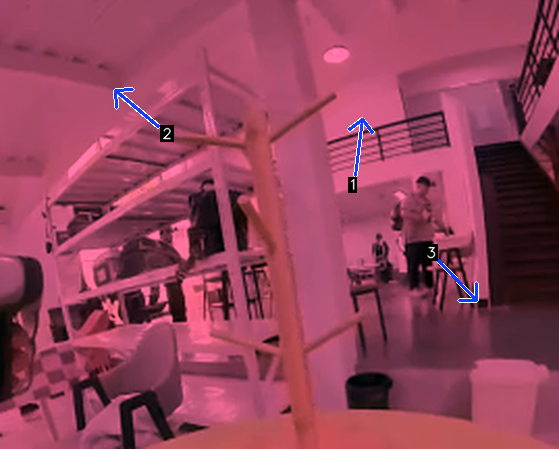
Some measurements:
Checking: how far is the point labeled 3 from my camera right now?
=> 3.10 m
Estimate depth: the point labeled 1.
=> 8.06 m
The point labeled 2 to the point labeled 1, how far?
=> 6.47 m
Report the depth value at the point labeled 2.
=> 2.79 m
